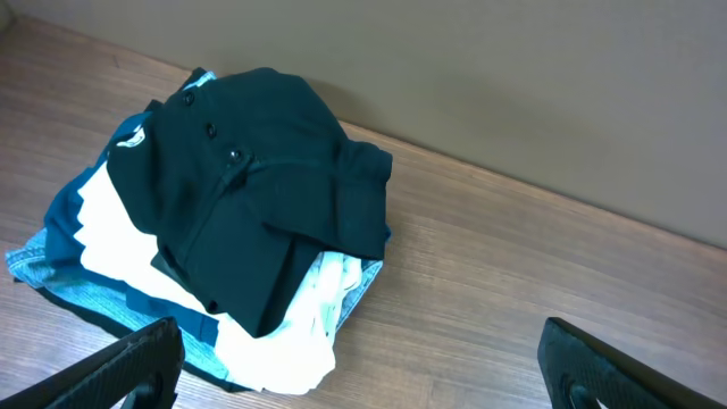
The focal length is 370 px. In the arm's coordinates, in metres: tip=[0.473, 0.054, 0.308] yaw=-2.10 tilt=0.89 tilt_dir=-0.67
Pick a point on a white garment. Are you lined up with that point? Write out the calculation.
White garment: pixel (291, 335)
Going straight down, the gripper lands at: (314, 359)
Gap right in the picture ≈ -0.019 m
Gap up in the picture ≈ 0.015 m
Picture right, in the arm's axes = (cos(yaw), sin(yaw)) = (cos(-2.10), sin(-2.10)) = (-0.505, -0.863)
Picture up, in the arm's axes = (-sin(yaw), cos(yaw)) = (0.863, -0.505)
Move = gap right × picture right + gap up × picture up = -0.019 × (-0.505, -0.863) + 0.015 × (0.863, -0.505) = (0.023, 0.009) m
Target = tip + move = (0.473, 0.054) + (0.023, 0.009) = (0.496, 0.063) m
Length of the move = √(0.023² + 0.009²) = 0.025 m
Lined up (within 0.02 m)? 0.025 ≥ 0.02, so no
